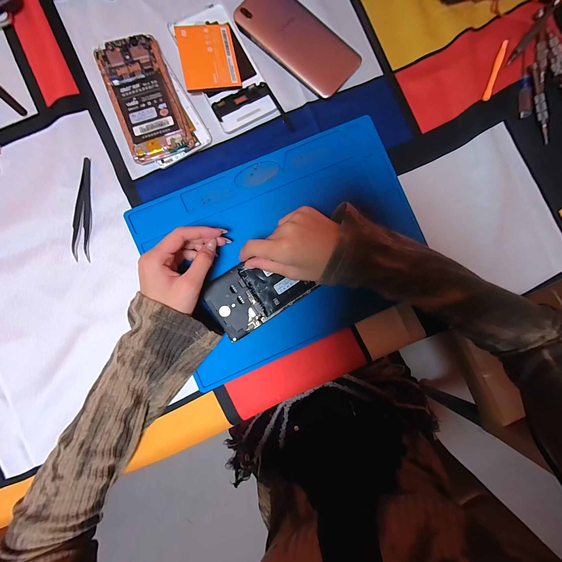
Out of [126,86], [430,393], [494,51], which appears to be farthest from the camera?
[430,393]

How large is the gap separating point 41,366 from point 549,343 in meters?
0.54

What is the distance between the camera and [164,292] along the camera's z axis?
243mm

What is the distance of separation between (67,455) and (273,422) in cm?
28.7

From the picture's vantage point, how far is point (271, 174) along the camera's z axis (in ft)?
1.02

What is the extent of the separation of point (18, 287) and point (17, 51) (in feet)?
0.92

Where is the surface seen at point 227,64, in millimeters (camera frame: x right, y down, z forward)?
(-64, -259, 307)

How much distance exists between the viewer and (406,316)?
0.31m

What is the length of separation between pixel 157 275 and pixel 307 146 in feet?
0.76

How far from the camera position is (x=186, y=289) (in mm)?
245

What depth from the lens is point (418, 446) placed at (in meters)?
0.39

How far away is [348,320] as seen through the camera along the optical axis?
0.31 metres

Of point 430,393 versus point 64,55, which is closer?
point 64,55

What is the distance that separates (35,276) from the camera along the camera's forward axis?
29.3 cm

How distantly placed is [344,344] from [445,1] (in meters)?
0.46

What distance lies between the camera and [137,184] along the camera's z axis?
0.30 meters

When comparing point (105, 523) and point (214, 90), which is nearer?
point (214, 90)

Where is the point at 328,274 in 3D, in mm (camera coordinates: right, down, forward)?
(46, -6, 252)

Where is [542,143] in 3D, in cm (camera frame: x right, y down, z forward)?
(33.6, -17.7, 32.9)

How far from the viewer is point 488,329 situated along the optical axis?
10.60 inches

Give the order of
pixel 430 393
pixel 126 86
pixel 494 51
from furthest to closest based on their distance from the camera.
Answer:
pixel 430 393 > pixel 494 51 > pixel 126 86

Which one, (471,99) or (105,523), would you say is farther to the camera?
(105,523)

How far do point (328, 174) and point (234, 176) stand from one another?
0.373 ft
